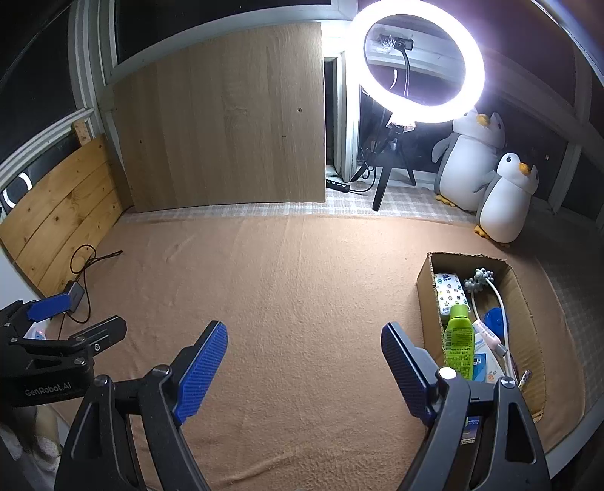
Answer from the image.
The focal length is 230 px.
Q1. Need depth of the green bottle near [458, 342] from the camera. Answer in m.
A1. 0.223 m

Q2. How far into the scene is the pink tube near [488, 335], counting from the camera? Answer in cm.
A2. 23.0 cm

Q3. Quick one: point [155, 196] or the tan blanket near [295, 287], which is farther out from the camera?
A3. Point [155, 196]

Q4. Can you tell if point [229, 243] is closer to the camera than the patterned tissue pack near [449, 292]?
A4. Nope

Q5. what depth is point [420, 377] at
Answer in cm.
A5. 6.9 cm

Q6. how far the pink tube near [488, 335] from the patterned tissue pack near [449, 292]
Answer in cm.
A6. 8.9 cm

